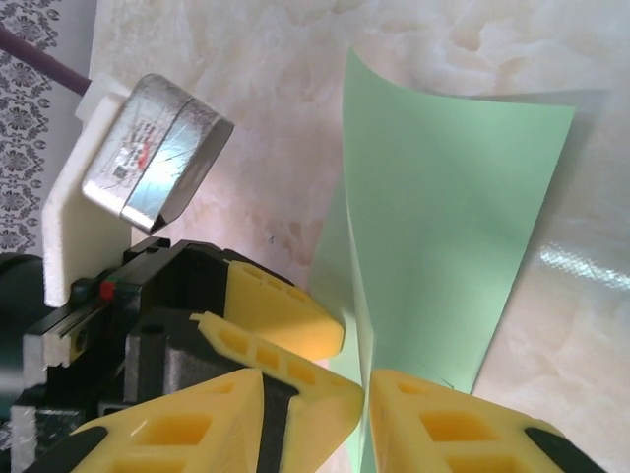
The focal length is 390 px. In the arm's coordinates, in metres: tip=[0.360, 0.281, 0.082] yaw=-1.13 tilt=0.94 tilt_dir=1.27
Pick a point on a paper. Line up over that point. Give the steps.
Paper: at (440, 194)
Going straight down, the gripper lands at: (452, 353)
Error right in the image ≈ 0.000 m
Error up in the image ≈ 0.060 m
Image right, in the arm's axes = (cos(yaw), sin(yaw)) = (cos(-1.13), sin(-1.13)) = (0.427, -0.904)
Image up, in the arm's axes = (-sin(yaw), cos(yaw)) = (0.904, 0.427)
Move = error right · image right + error up · image up = 0.000 · (0.427, -0.904) + 0.060 · (0.904, 0.427) = (0.054, 0.026) m
Target = tip + move = (0.360, 0.281) + (0.054, 0.026) = (0.414, 0.307) m
Length of the move = √(0.054² + 0.026²) = 0.060 m
Already lined up (within 0.02 m)? 0.060 ≥ 0.02, so no
